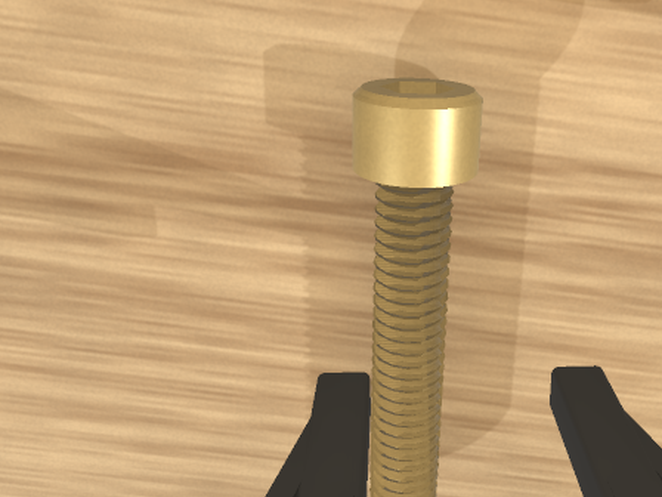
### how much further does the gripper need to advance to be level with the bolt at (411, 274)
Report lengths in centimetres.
Approx. 2.5 cm.

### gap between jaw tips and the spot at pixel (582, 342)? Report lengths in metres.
Something like 0.059 m.

